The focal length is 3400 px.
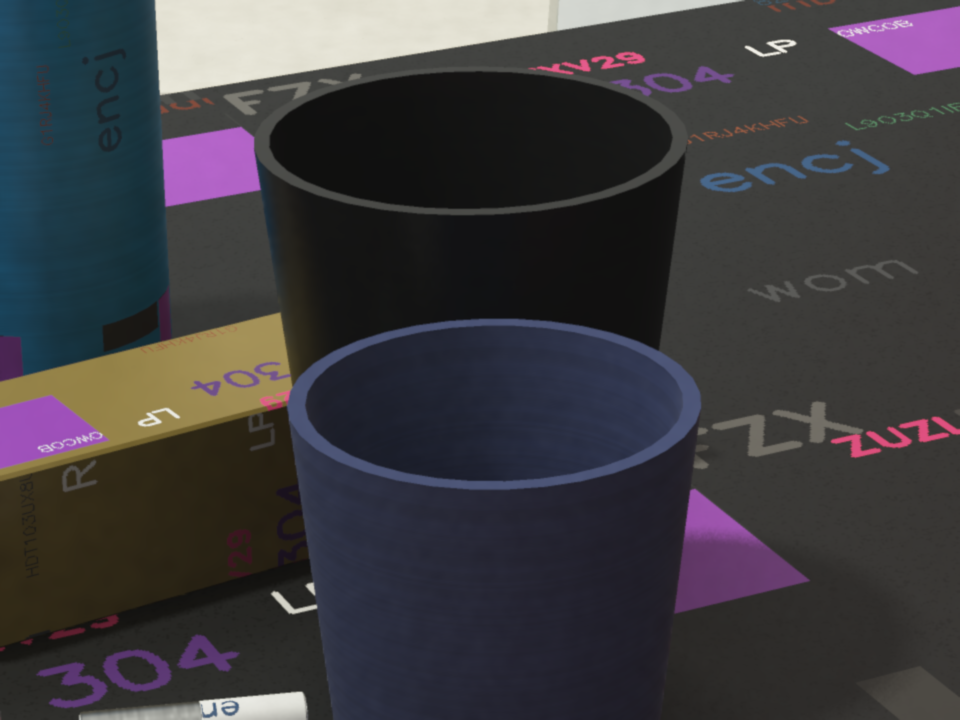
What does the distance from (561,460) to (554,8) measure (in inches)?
81.88

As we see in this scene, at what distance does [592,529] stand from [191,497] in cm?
18.9

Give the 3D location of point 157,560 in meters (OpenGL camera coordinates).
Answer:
(-0.068, -0.042, -0.720)

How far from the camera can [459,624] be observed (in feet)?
1.814

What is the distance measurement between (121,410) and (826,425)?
0.178m

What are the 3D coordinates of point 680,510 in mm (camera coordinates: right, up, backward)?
(33, -25, -566)

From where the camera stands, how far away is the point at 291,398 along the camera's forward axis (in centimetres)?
57.3

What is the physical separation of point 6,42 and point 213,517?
12.6 centimetres

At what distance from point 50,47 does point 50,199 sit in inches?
1.45

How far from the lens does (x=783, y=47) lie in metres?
1.062

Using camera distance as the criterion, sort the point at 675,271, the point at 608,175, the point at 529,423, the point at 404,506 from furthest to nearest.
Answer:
the point at 675,271 → the point at 608,175 → the point at 529,423 → the point at 404,506

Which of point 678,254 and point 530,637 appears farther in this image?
point 678,254

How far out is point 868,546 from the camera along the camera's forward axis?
0.746 m

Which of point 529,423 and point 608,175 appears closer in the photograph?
point 529,423

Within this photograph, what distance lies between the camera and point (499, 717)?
0.561 metres

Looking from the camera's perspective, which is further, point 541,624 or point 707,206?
point 707,206

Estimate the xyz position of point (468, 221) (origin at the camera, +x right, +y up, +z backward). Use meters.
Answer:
(-0.002, 0.025, -0.626)

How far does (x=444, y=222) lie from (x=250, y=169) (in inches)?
13.64

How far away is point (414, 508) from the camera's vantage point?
1.786 ft

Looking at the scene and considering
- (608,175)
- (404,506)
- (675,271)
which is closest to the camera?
(404,506)

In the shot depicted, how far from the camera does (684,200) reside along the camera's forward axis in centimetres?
94.1

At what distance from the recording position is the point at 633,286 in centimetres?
65.0

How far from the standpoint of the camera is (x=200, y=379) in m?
0.736
